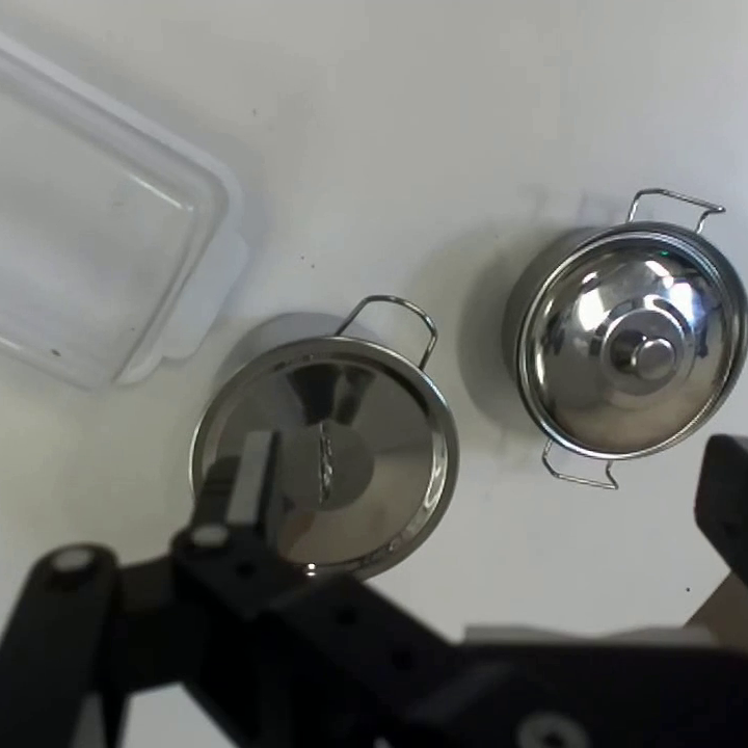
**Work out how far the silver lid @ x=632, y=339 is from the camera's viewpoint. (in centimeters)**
~30.5cm

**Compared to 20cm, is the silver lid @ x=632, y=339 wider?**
no

